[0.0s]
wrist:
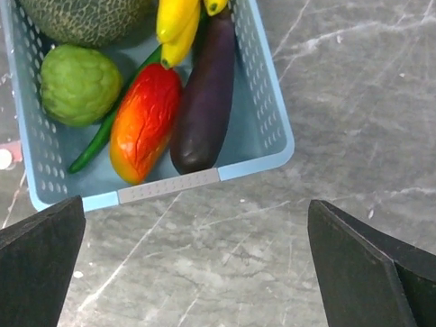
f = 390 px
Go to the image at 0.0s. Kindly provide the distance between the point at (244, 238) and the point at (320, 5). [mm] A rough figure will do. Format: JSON {"result_mm": 264}
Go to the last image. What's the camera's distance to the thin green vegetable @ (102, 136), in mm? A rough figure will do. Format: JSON {"result_mm": 371}
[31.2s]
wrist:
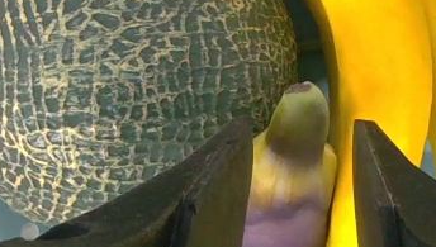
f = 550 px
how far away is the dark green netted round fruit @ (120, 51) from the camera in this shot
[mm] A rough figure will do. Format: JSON {"result_mm": 154}
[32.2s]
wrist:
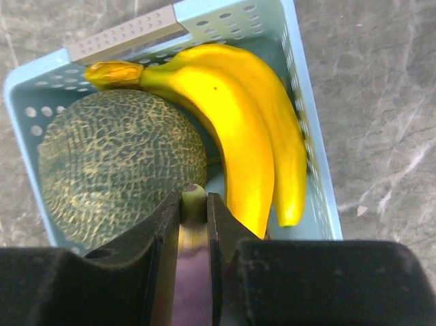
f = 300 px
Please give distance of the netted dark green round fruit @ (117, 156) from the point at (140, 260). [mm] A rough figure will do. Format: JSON {"result_mm": 110}
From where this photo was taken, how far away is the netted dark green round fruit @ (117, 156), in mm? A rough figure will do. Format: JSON {"result_mm": 164}
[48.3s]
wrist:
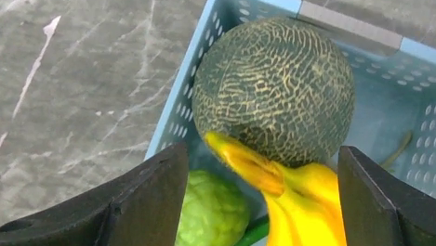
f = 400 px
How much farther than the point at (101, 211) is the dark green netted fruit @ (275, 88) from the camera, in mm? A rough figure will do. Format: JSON {"result_mm": 156}
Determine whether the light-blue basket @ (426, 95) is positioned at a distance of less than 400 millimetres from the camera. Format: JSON {"result": true}
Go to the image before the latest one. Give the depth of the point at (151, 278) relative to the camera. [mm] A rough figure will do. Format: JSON {"result_mm": 66}
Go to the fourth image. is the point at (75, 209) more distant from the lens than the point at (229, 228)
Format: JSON {"result": false}
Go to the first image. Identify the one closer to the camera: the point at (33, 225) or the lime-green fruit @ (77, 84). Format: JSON {"result": "point at (33, 225)"}
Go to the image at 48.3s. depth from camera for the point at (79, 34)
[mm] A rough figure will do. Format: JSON {"result_mm": 388}
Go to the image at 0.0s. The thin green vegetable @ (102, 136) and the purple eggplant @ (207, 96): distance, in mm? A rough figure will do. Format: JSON {"result_mm": 111}
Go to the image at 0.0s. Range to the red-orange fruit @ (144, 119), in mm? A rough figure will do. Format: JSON {"result_mm": 345}
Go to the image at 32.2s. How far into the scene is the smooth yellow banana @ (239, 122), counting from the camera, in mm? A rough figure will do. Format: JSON {"result_mm": 186}
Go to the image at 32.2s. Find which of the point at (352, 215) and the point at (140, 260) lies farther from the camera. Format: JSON {"result": "point at (352, 215)"}
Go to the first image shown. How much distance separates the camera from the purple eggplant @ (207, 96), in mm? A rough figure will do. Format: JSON {"result_mm": 339}
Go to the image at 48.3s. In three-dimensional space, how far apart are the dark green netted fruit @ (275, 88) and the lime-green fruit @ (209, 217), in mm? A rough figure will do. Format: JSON {"result_mm": 106}
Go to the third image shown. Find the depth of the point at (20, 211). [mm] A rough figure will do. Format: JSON {"result_mm": 339}
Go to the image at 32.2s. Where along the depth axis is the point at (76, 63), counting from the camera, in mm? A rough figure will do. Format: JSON {"result_mm": 198}
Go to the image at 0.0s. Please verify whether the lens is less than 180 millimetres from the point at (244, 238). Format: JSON {"result": false}
